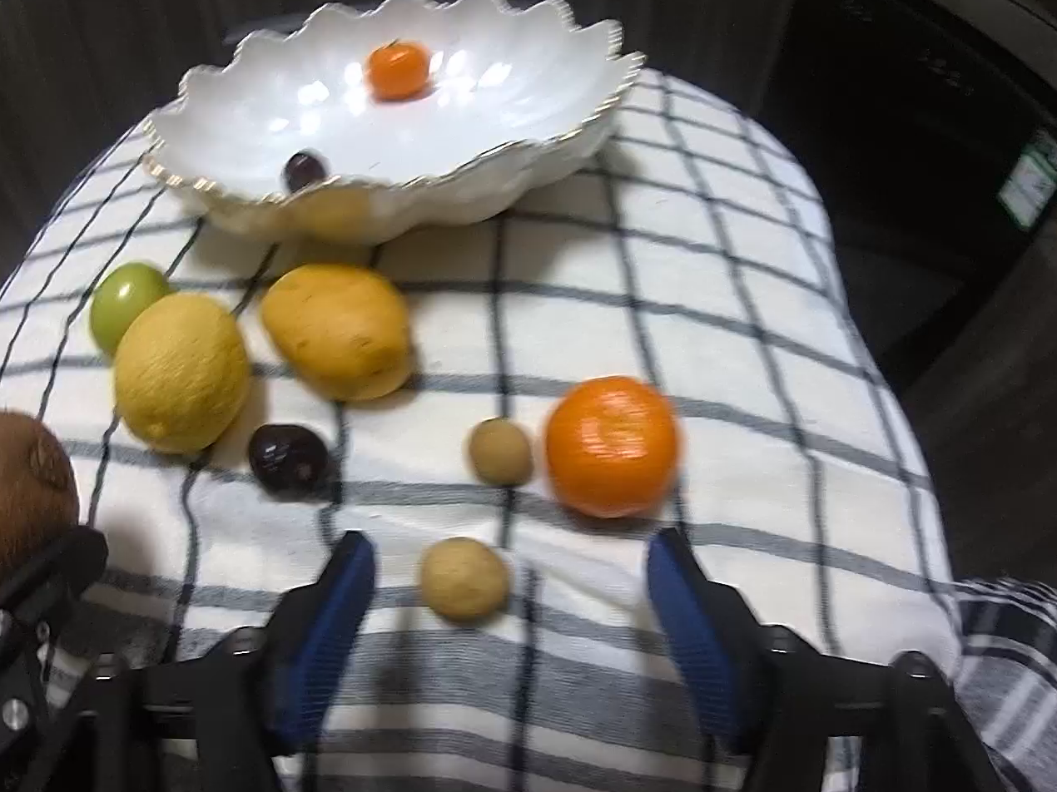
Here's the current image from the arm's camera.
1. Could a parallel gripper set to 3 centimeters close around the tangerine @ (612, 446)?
No
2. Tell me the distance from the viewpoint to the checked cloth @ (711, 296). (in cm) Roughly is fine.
23 centimeters
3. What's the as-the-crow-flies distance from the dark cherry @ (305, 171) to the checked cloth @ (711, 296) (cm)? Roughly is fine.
22 centimeters
